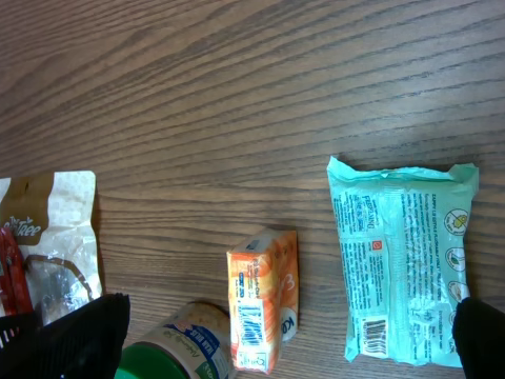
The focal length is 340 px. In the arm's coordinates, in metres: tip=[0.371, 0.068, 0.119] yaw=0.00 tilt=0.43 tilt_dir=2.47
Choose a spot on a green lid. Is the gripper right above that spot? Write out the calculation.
Green lid: pixel (144, 356)
Spot straight below the gripper: (355, 223)
Offset right in the image ≈ -0.115 m
Offset up in the image ≈ -0.083 m
Image right, in the arm's axes = (cos(yaw), sin(yaw)) = (cos(0.00), sin(0.00)) = (1.000, 0.000)
Image up, in the arm's axes = (-sin(yaw), cos(yaw)) = (0.000, 1.000)
Move = offset right × image right + offset up × image up = -0.115 × (1.000, 0.000) + (-0.083) × (0.000, 1.000) = (-0.115, -0.083) m
Goal = tip + move = (0.371, 0.068) + (-0.115, -0.083) = (0.256, -0.015) m
Length of the move = √((-0.115)² + (-0.083)²) = 0.142 m
Lined up (within 0.02 m)? 0.142 ≥ 0.02, so no
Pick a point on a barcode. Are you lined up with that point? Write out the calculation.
Barcode: pixel (374, 326)
Spot straight below the gripper: (355, 223)
Offset right in the image ≈ 0.012 m
Offset up in the image ≈ -0.062 m
Image right, in the arm's axes = (cos(yaw), sin(yaw)) = (cos(0.00), sin(0.00)) = (1.000, 0.000)
Image up, in the arm's axes = (-sin(yaw), cos(yaw)) = (0.000, 1.000)
Move = offset right × image right + offset up × image up = 0.012 × (1.000, 0.000) + (-0.062) × (0.000, 1.000) = (0.012, -0.062) m
Goal = tip + move = (0.371, 0.068) + (0.012, -0.062) = (0.383, 0.006) m
Length of the move = √(0.012² + (-0.062)²) = 0.063 m
Lined up (within 0.02 m)? 0.063 ≥ 0.02, so no
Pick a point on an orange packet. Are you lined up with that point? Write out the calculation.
Orange packet: pixel (264, 257)
Spot straight below the gripper: (355, 223)
Offset right in the image ≈ -0.045 m
Offset up in the image ≈ -0.018 m
Image right, in the arm's axes = (cos(yaw), sin(yaw)) = (cos(0.00), sin(0.00)) = (1.000, 0.000)
Image up, in the arm's axes = (-sin(yaw), cos(yaw)) = (0.000, 1.000)
Move = offset right × image right + offset up × image up = -0.045 × (1.000, 0.000) + (-0.018) × (0.000, 1.000) = (-0.045, -0.018) m
Goal = tip + move = (0.371, 0.068) + (-0.045, -0.018) = (0.326, 0.050) m
Length of the move = √((-0.045)² + (-0.018)²) = 0.048 m
Lined up (within 0.02 m)? 0.048 ≥ 0.02, so no
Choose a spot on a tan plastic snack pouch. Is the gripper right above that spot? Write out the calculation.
Tan plastic snack pouch: pixel (39, 204)
Spot straight below the gripper: (355, 223)
Offset right in the image ≈ -0.280 m
Offset up in the image ≈ -0.015 m (measured parallel to the ground, though from here the point appears above the landing spot)
Image right, in the arm's axes = (cos(yaw), sin(yaw)) = (cos(0.00), sin(0.00)) = (1.000, 0.000)
Image up, in the arm's axes = (-sin(yaw), cos(yaw)) = (0.000, 1.000)
Move = offset right × image right + offset up × image up = -0.280 × (1.000, 0.000) + (-0.015) × (0.000, 1.000) = (-0.280, -0.015) m
Goal = tip + move = (0.371, 0.068) + (-0.280, -0.015) = (0.091, 0.053) m
Length of the move = √((-0.280)² + (-0.015)²) = 0.280 m
Lined up (within 0.02 m)? 0.280 ≥ 0.02, so no
